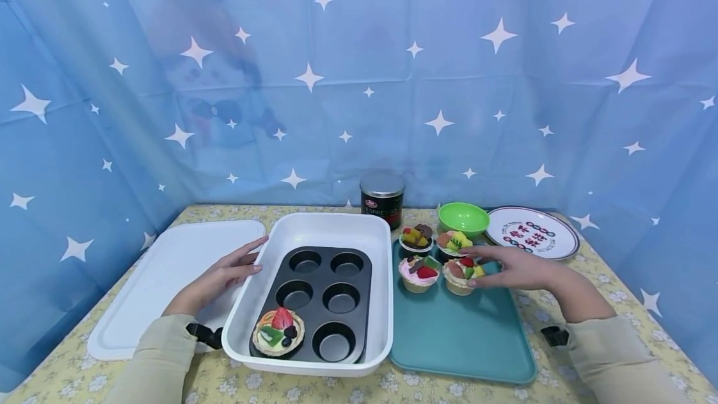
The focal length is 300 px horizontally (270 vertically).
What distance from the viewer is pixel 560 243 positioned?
0.68 m

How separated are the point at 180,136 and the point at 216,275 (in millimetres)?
397

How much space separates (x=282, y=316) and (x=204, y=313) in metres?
0.16

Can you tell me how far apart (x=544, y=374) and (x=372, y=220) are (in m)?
0.39

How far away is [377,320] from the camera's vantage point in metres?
0.53

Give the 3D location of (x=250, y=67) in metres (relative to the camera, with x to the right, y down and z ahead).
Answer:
(-0.232, -0.319, 0.638)

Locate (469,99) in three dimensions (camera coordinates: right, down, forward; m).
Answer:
(0.236, -0.243, 0.643)

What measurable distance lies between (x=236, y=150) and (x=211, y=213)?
0.20m

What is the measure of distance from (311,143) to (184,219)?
39.9 cm

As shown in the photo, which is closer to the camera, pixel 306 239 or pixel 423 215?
pixel 306 239

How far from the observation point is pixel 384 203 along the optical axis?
0.68 m

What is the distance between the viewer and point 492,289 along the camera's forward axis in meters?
0.56

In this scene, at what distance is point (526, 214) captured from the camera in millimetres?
763

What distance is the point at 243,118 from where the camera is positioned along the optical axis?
2.308ft

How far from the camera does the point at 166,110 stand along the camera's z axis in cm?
65.6

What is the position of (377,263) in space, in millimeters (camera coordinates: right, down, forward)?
(37, 137, 609)

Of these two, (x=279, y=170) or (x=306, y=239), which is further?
(x=279, y=170)

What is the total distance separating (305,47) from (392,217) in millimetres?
438

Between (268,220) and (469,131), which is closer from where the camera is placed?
(469,131)

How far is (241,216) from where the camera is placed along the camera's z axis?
2.583 ft

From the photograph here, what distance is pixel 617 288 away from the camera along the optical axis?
58.3 centimetres
